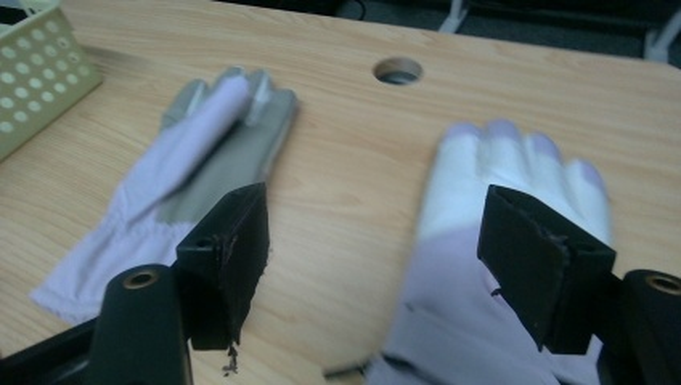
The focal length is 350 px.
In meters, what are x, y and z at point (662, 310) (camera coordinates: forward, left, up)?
(0.055, -0.051, -0.019)

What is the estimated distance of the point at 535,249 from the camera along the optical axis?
75 millimetres

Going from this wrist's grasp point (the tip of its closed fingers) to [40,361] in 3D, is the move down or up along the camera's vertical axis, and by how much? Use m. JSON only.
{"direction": "down", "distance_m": 0.021}

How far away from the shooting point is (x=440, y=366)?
153 millimetres

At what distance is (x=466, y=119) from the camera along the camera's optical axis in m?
0.303

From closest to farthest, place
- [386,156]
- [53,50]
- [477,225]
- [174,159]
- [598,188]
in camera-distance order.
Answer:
[477,225] → [598,188] → [174,159] → [386,156] → [53,50]

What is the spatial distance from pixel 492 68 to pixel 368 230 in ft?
0.738

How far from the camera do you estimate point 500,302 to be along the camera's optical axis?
169 millimetres

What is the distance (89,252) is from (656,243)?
35.7 cm

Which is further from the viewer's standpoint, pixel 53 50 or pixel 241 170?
pixel 53 50

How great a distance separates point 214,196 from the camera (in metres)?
0.239

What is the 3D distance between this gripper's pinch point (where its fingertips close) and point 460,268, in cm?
9.3

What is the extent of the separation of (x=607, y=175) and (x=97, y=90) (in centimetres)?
48.4

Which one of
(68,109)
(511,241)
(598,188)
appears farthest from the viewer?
(68,109)

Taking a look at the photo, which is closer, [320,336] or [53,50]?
[320,336]

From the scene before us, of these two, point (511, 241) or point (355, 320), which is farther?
point (355, 320)

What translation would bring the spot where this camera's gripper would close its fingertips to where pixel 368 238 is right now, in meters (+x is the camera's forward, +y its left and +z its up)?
(0.126, -0.011, -0.025)

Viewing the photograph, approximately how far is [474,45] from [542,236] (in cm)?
35.7

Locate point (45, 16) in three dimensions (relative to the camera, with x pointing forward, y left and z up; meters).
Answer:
(0.314, 0.266, 0.159)

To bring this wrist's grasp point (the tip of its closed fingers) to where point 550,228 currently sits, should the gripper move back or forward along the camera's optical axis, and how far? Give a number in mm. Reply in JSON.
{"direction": "back", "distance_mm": 40}

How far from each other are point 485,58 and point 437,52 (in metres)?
0.049

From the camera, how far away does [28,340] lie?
214 mm

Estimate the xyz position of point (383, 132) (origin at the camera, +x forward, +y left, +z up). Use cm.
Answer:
(30.1, -3.7, 5.1)

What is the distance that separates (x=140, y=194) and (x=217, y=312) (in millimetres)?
204

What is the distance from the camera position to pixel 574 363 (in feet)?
0.493

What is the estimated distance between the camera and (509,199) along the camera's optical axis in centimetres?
8.7

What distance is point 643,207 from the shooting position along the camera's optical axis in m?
0.236
